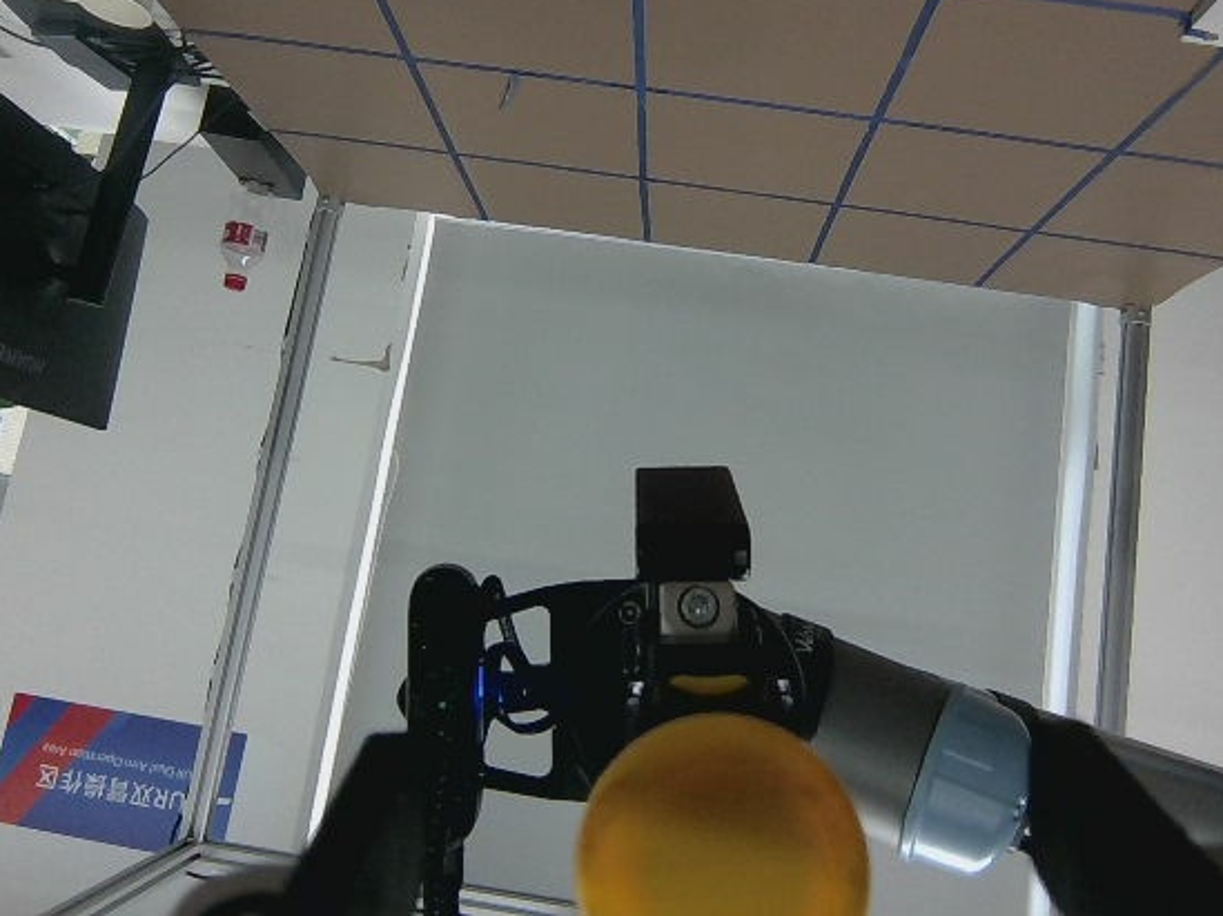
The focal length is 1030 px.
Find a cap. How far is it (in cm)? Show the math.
Location: (722, 814)
Opposite edges: (584, 814), (856, 814)
Size in pixels = 856 - 584 = 272 px
Physical size ≈ 6.5 cm
Depth = focal length × physical size / size in pixels = 1030 × 6.5 / 272 = 24.6 cm
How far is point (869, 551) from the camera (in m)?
2.151
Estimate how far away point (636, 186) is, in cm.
129.8
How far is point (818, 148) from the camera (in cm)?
112.0
